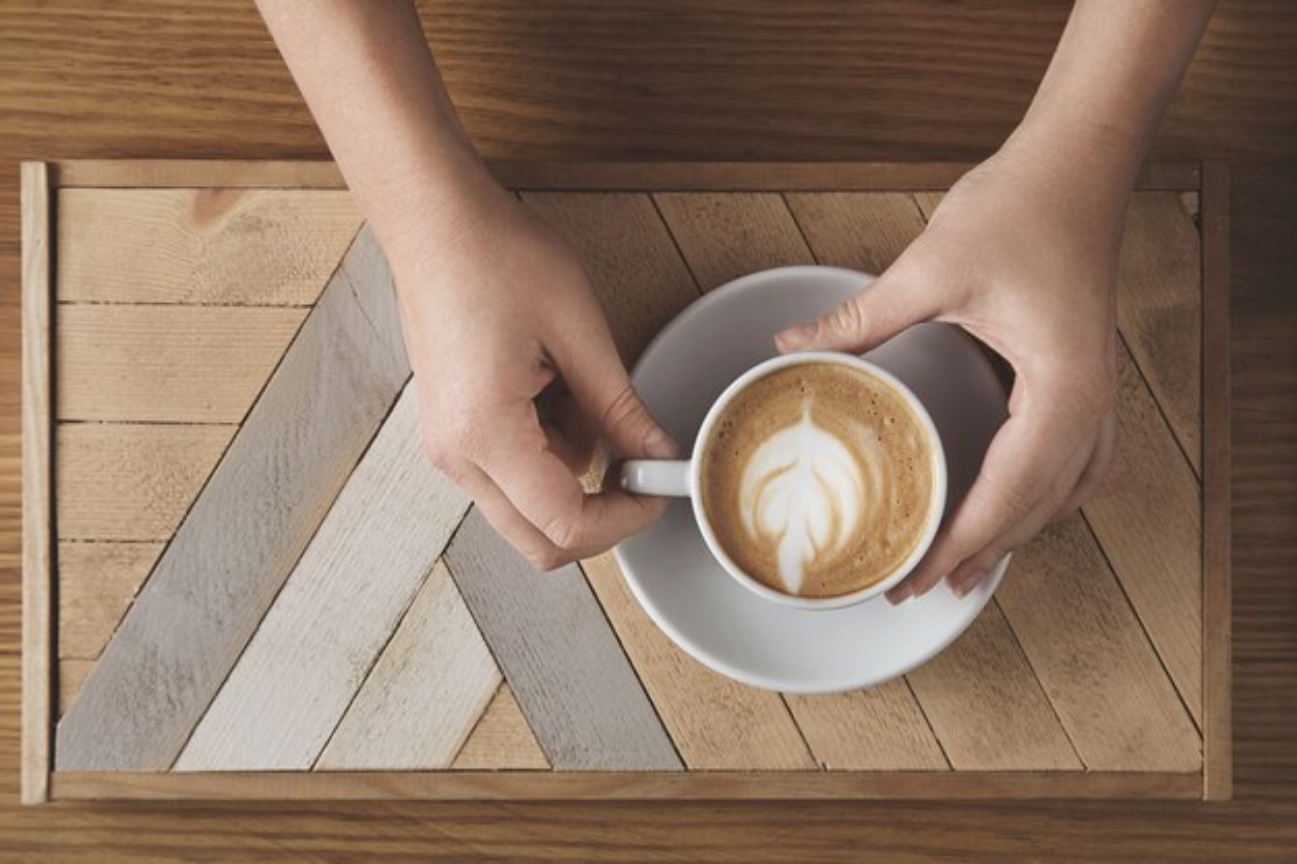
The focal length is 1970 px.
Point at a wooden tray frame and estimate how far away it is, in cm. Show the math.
Pixel: (601, 782)
Edges: (30, 516), (1223, 533)
Apparent span = sqrt((1223 - 30)^2 + (533 - 516)^2) = 1193 px
Real span ≈ 44.6 cm
Distance = focal length * real span / apparent span = 1970 * 44.6 / 1193 = 73.6 cm
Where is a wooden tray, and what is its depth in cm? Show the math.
Pixel: (429, 626)
Edges: (32, 477), (1225, 568)
Apparent span = sqrt((1225 - 32)^2 + (568 - 477)^2) = 1196 px
Real span ≈ 44.8 cm
Distance = focal length * real span / apparent span = 1970 * 44.8 / 1196 = 73.8 cm
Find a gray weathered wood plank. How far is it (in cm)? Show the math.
Pixel: (243, 529)
Edges: (98, 769), (388, 272)
Apparent span = sqrt((388 - 98)^2 + (769 - 272)^2) = 575 px
Real span ≈ 21.6 cm
Distance = focal length * real span / apparent span = 1970 * 21.6 / 575 = 74.0 cm
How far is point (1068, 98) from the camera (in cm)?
66.7
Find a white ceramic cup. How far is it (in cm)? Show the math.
Pixel: (690, 479)
Edges: (624, 471), (943, 492)
Apparent span = sqrt((943 - 624)^2 + (492 - 471)^2) = 320 px
Real span ≈ 10.7 cm
Distance = focal length * real span / apparent span = 1970 * 10.7 / 320 = 65.9 cm
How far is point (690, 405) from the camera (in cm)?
70.5
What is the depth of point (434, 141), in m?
0.660
